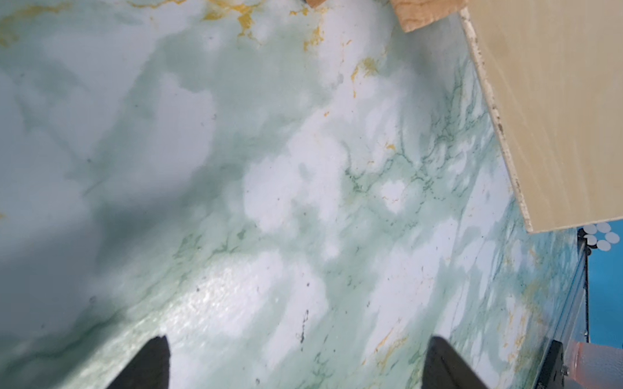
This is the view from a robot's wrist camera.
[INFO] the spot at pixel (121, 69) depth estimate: 94 mm.
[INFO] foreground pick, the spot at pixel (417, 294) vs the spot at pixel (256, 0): The spot at pixel (256, 0).
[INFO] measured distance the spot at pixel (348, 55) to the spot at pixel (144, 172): 101 mm.
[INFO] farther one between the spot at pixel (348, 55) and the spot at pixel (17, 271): The spot at pixel (348, 55).
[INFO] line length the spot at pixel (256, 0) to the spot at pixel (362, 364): 160 mm.
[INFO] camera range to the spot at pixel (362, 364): 198 mm.
